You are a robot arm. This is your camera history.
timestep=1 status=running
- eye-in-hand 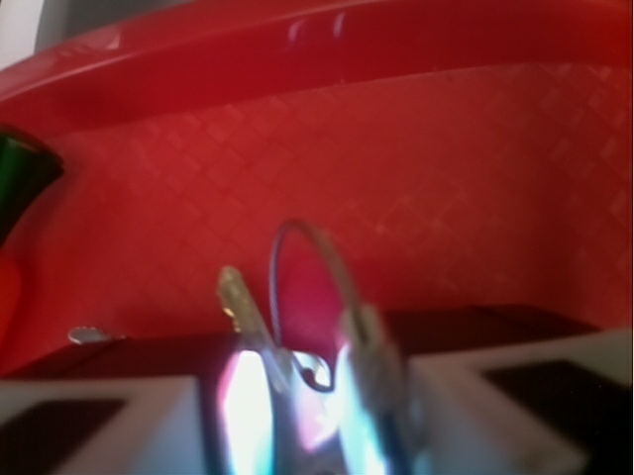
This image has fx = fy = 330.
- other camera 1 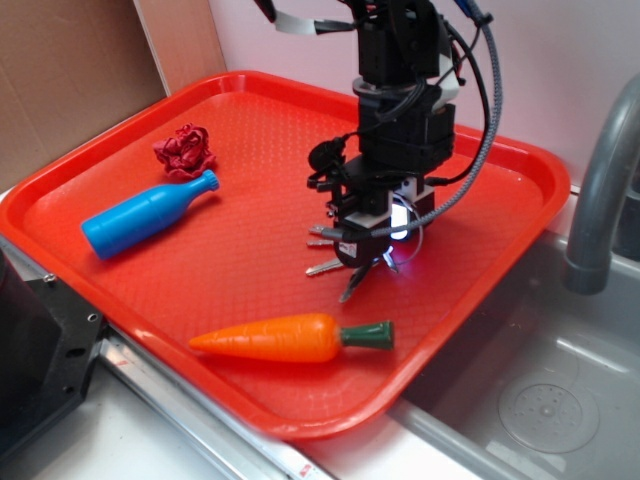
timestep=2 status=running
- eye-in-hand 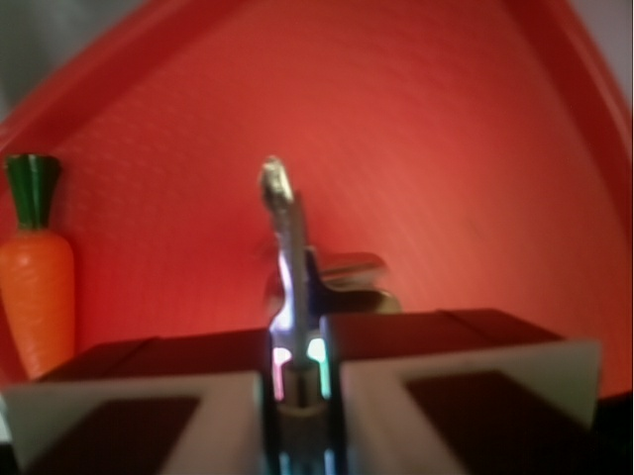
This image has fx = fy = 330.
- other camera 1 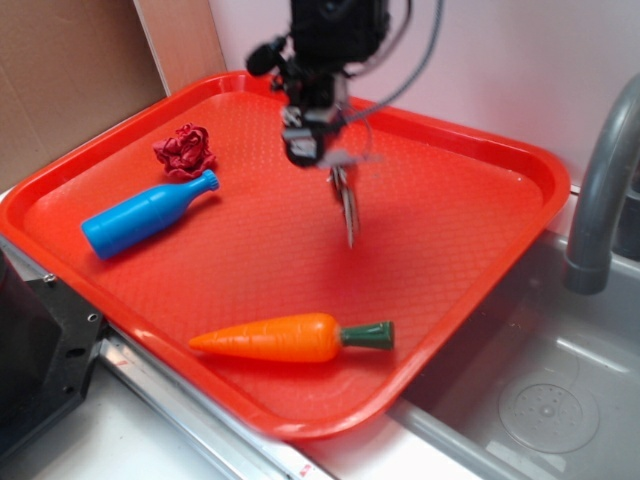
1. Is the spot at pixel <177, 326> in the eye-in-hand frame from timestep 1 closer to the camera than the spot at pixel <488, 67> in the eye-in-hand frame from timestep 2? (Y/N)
Y.
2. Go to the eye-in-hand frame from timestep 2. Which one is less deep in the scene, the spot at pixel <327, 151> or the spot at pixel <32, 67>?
The spot at pixel <327, 151>.
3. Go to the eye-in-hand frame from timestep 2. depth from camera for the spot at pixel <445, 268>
Around 13.0 centimetres.
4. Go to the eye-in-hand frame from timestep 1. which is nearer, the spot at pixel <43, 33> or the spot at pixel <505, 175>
The spot at pixel <505, 175>.
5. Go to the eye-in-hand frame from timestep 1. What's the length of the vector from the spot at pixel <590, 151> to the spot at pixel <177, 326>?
Around 10.4 centimetres.
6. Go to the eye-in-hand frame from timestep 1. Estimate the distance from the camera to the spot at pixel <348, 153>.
Around 7.9 centimetres.
